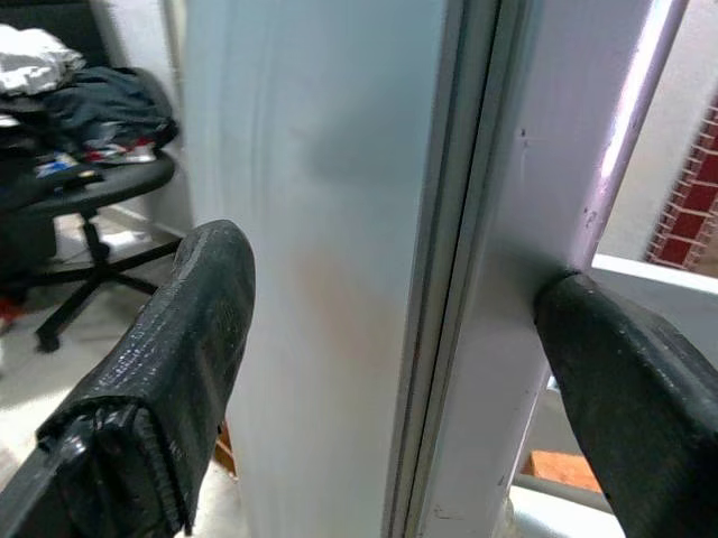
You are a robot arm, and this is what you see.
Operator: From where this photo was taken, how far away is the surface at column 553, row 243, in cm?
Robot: 9.3cm
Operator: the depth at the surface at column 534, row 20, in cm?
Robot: 7.2cm
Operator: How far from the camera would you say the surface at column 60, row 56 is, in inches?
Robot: 44.1in
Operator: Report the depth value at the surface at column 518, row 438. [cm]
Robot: 12.5cm
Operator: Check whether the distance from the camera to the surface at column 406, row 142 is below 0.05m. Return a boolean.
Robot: false
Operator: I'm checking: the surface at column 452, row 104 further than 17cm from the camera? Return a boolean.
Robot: false
